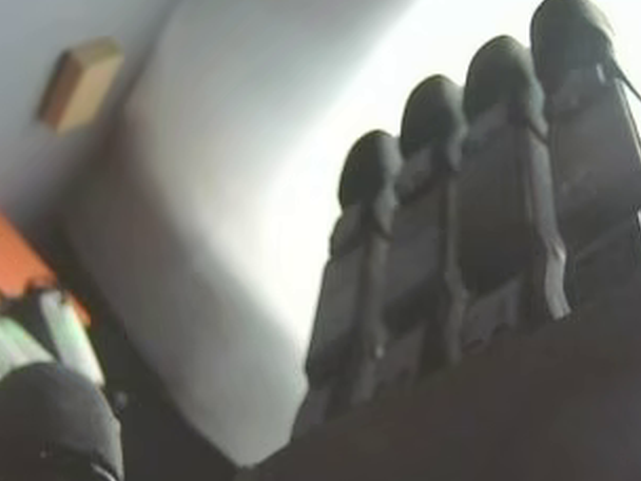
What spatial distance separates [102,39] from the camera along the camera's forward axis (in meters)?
0.444

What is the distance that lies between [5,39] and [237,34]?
0.498 feet

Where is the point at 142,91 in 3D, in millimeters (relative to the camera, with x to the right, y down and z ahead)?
(-133, -111, 539)

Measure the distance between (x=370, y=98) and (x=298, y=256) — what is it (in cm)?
15.1

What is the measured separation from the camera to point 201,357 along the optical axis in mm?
676

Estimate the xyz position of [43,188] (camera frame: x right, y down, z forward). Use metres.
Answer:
(-0.219, -0.040, 0.574)

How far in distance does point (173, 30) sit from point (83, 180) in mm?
183

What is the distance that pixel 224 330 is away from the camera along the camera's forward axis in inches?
25.18

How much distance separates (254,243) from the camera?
566 mm

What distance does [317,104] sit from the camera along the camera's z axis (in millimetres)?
476

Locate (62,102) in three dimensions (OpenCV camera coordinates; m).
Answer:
(-0.162, -0.087, 0.456)

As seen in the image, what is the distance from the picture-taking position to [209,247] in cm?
59.2

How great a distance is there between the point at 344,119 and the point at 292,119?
0.040m

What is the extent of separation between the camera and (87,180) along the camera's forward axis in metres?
0.616

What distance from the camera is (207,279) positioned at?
61.3cm

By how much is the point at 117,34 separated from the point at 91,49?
0.97 inches

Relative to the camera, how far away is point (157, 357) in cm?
70.8
